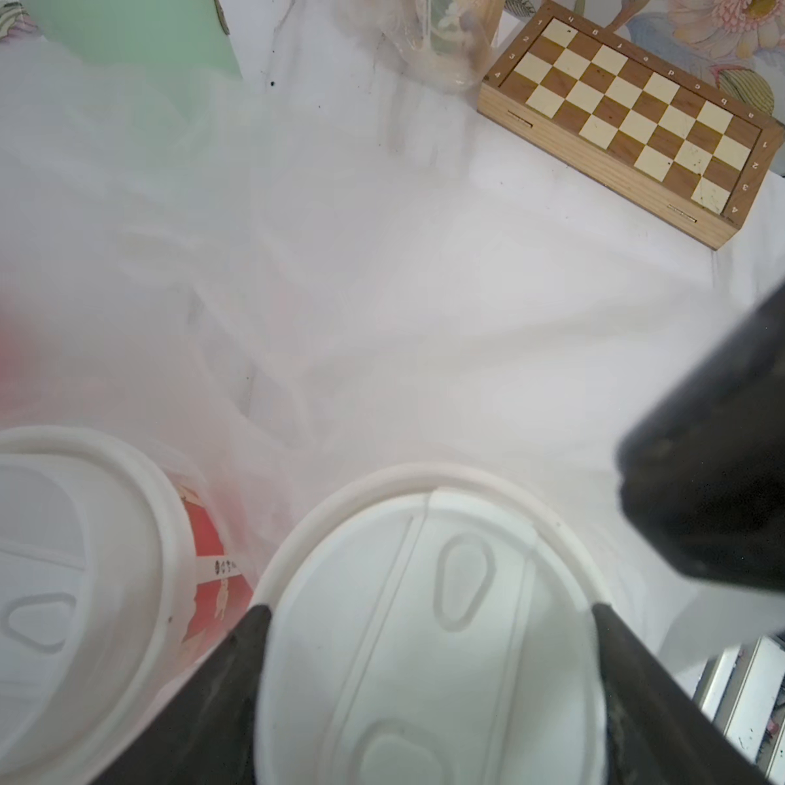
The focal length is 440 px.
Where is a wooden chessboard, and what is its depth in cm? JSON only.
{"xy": [624, 116], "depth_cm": 37.4}
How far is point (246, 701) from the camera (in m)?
0.082
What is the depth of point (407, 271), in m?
0.346
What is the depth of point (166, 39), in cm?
26.3
